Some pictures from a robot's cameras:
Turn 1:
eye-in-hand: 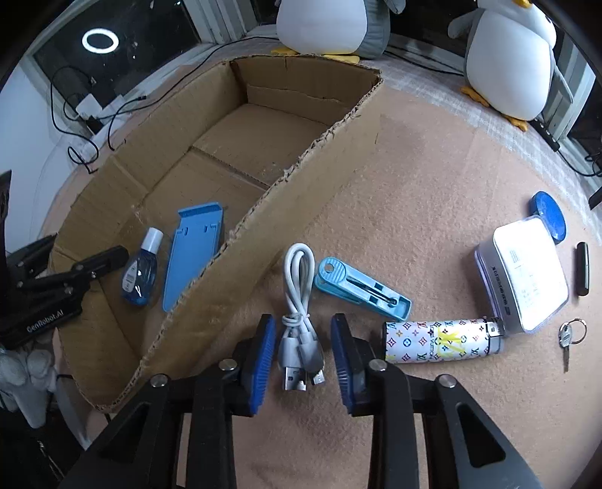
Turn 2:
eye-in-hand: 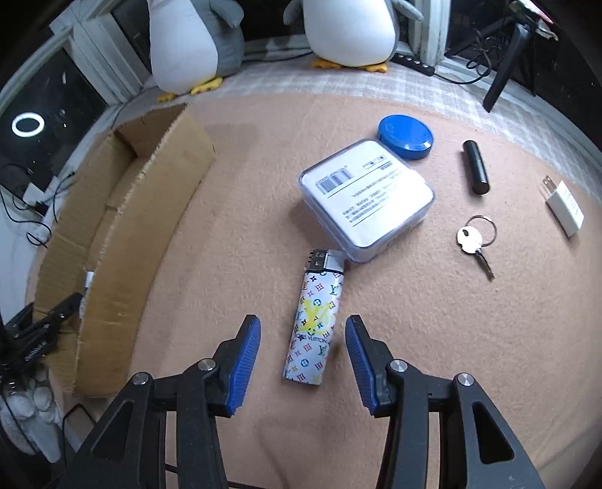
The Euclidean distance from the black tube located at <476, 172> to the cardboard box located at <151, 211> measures 25.5 cm.
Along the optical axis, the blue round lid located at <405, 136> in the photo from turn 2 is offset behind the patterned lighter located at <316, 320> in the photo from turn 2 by 3.1 cm.
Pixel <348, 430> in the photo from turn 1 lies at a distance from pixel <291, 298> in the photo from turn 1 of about 8.4 cm.
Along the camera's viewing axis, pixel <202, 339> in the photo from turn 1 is 10.8 cm out.
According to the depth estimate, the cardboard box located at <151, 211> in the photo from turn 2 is 14.3 cm from the camera.
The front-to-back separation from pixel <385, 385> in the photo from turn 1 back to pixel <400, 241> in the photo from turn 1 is 7.3 cm.
